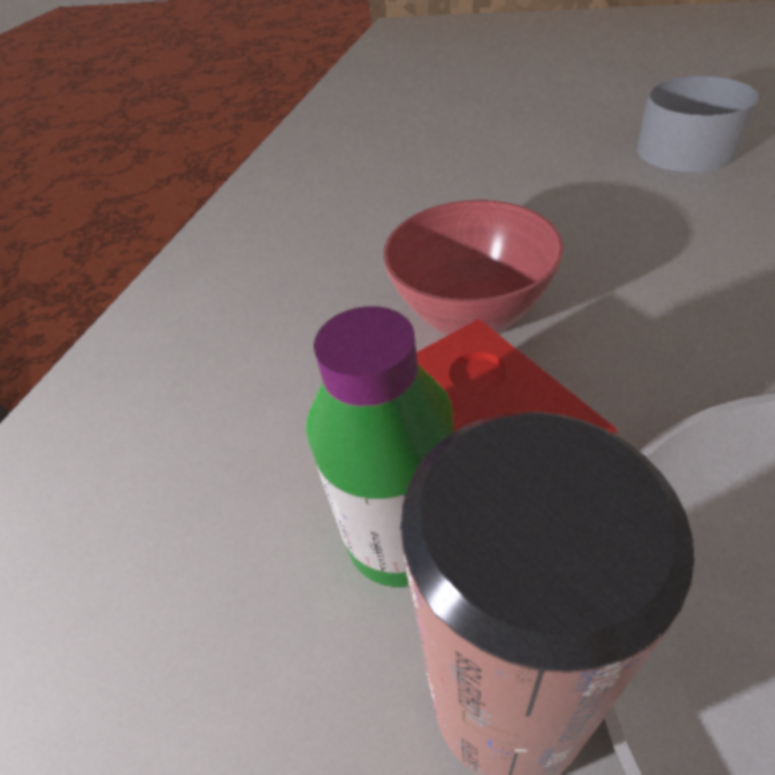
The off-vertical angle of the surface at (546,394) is 90°.
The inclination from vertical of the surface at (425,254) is 27°.
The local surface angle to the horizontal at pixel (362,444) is 63°.
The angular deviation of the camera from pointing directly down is 43°.
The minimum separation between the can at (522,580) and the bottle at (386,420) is 2.6 centimeters.
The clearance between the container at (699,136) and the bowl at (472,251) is 17.2 centimeters.
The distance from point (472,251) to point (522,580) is 29.1 centimeters.
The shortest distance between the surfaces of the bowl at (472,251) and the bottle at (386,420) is 8.1 centimeters.
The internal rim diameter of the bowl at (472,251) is 9.5 centimeters.
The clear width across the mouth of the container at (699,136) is 7.2 centimeters.
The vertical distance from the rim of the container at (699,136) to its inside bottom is 3.8 centimeters.
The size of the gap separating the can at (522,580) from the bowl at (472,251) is 14.1 centimeters.
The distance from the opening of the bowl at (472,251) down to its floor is 4.4 centimeters.
